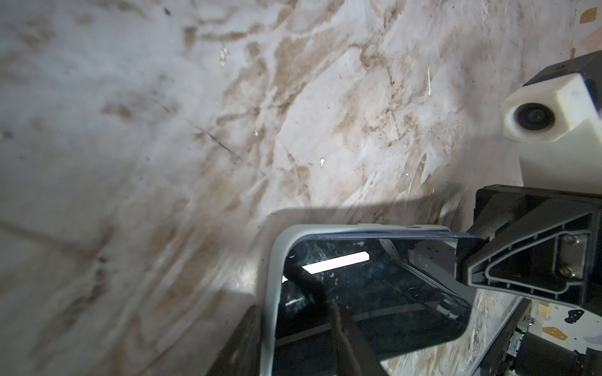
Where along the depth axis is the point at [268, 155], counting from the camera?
approx. 9.2 cm
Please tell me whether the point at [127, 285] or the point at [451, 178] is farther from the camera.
the point at [451, 178]
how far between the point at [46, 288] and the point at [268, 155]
approx. 7.9 cm
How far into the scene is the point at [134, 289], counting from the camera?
approx. 7.1 cm
